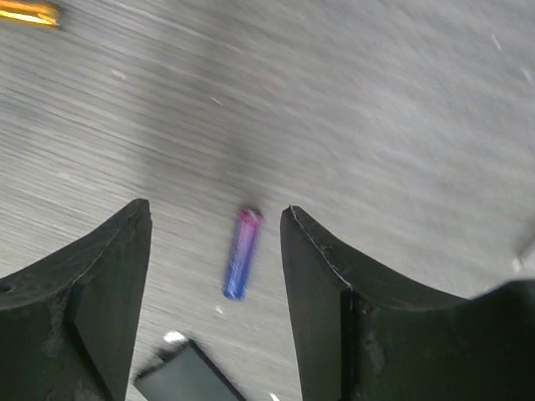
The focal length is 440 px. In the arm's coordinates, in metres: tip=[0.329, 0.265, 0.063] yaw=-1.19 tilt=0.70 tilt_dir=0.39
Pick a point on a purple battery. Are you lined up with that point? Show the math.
Purple battery: at (248, 221)
Spot straight below the gripper: (217, 178)
Gap right in the picture ~ 0.015 m
Gap up in the picture ~ -0.020 m
Picture right, in the arm's axes = (cos(yaw), sin(yaw)) = (cos(-1.19), sin(-1.19)) = (0.372, -0.928)
Picture up, in the arm's axes = (-sin(yaw), cos(yaw)) = (0.928, 0.372)
Move = gap right * picture right + gap up * picture up = 0.015 * (0.372, -0.928) + (-0.020) * (0.928, 0.372) = (-0.013, -0.021) m
New position = tip + move = (0.329, 0.265) + (-0.013, -0.021) = (0.316, 0.244) m
Length of the move = sqrt((-0.013)**2 + (-0.021)**2) = 0.025 m
Lined up (within 0.02 m)? 0.025 >= 0.02, so no
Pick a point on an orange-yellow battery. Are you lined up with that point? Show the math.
Orange-yellow battery: at (35, 14)
Spot straight below the gripper: (217, 178)
Gap right in the picture ~ -0.073 m
Gap up in the picture ~ 0.070 m
Picture right, in the arm's axes = (cos(yaw), sin(yaw)) = (cos(-1.19), sin(-1.19)) = (0.372, -0.928)
Picture up, in the arm's axes = (-sin(yaw), cos(yaw)) = (0.928, 0.372)
Move = gap right * picture right + gap up * picture up = -0.073 * (0.372, -0.928) + 0.070 * (0.928, 0.372) = (0.038, 0.094) m
New position = tip + move = (0.329, 0.265) + (0.038, 0.094) = (0.367, 0.359) m
Length of the move = sqrt(0.038**2 + 0.094**2) = 0.101 m
Lined up (within 0.02 m)? 0.101 >= 0.02, so no
